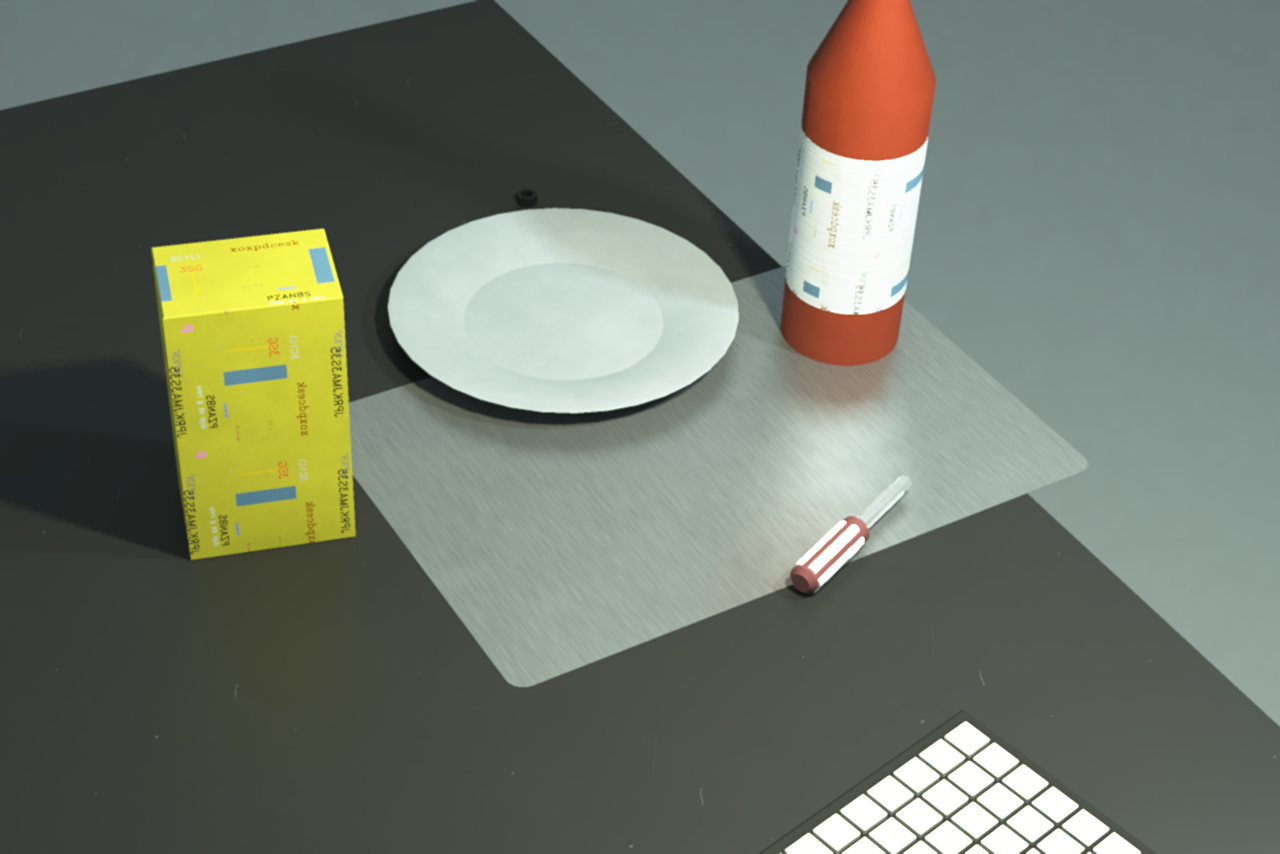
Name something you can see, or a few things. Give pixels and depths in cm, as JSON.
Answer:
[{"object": "plate", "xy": [563, 310], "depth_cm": 138.0}, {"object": "box", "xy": [257, 391], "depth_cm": 112.9}]

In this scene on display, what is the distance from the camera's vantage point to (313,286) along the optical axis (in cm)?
111.2

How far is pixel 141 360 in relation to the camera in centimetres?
132.8

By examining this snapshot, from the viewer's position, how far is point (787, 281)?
1351 millimetres

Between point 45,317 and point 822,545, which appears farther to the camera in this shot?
point 45,317

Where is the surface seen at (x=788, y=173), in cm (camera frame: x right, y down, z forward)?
(18.7, -32.0, 271.9)

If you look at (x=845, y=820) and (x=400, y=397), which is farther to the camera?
(x=400, y=397)

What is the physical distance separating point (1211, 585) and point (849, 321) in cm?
95.6

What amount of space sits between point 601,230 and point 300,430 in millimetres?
351

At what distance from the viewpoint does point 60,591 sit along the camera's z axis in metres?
1.17

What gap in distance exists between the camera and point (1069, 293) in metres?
2.54

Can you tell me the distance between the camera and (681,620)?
1.17 meters

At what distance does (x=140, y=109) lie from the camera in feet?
5.11

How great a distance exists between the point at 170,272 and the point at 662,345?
0.35m

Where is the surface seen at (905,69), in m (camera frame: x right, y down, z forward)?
(0.152, -0.205, 1.236)

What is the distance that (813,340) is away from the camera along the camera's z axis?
4.425ft

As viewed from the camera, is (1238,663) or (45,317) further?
(1238,663)

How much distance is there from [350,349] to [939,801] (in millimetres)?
496
